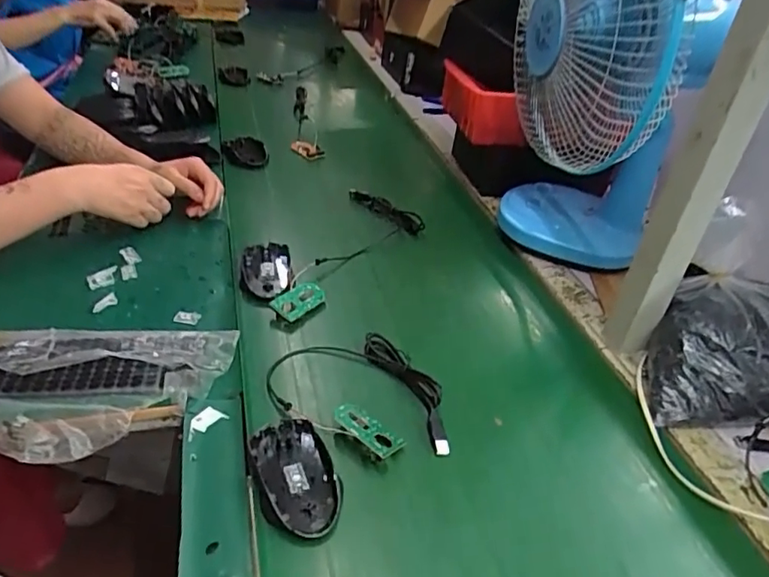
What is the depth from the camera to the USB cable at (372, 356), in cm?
56.8
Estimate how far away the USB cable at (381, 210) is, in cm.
81.0
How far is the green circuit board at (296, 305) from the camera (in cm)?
66.0
